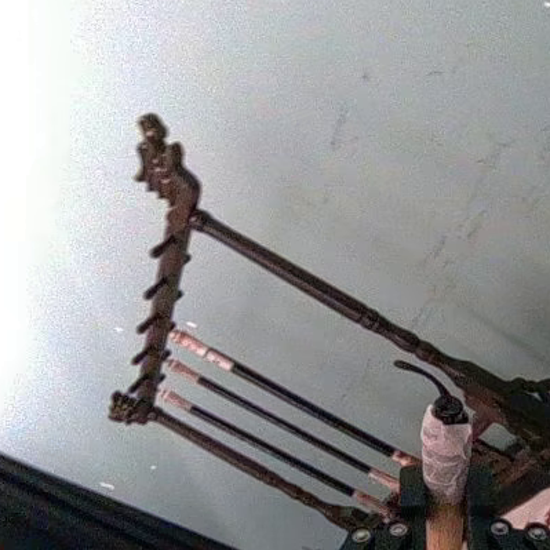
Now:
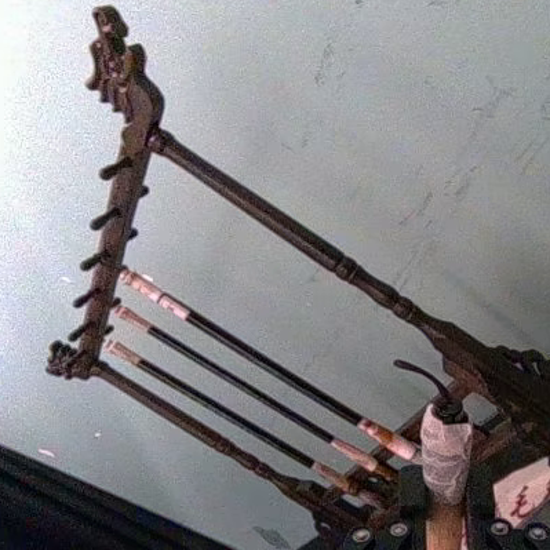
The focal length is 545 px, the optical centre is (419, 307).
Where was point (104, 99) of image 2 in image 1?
[149, 189]
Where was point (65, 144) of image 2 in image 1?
[113, 212]
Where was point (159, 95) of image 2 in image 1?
[197, 183]
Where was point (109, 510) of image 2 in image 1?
[167, 537]
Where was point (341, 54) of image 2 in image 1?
[353, 121]
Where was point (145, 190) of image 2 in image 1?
[188, 258]
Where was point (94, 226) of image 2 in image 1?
[146, 297]
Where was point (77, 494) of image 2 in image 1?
[137, 523]
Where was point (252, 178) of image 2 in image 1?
[281, 232]
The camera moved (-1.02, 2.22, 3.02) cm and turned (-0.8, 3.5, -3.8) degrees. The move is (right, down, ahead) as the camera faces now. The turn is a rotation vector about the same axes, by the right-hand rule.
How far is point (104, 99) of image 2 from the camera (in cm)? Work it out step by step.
Match in image 1: (149, 189)
Lens distortion: small
Without the rotation = (149, 189) rotated by (0.8, -3.5, 3.8) degrees = (114, 158)
Parallax in y = 158 − 99 = 59 px
Pixels from centre = 158 − 307 = -149 px
Depth = (focal length × move down − pixels from centre × move ahead) ÷ parallax = (545 × 2.22 − (-149) × 3.02) ÷ 59 = (1209.9 − (-449.98)) ÷ 59 = 1659.88 ÷ 59 = 28.1 cm
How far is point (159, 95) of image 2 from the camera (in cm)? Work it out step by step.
Match in image 1: (197, 183)
Lens distortion: small
Without the rotation = (197, 183) rotated by (0.8, -3.5, 3.8) degrees = (166, 155)
Parallax in y = 155 − 95 = 60 px
Pixels from centre = 155 − 307 = -152 px
Depth = (focal length × move down − pixels from centre × move ahead) ÷ parallax = (545 × 2.22 − (-152) × 3.02) ÷ 60 = (1209.9 − (-459.04)) ÷ 60 = 1668.94 ÷ 60 = 27.8 cm
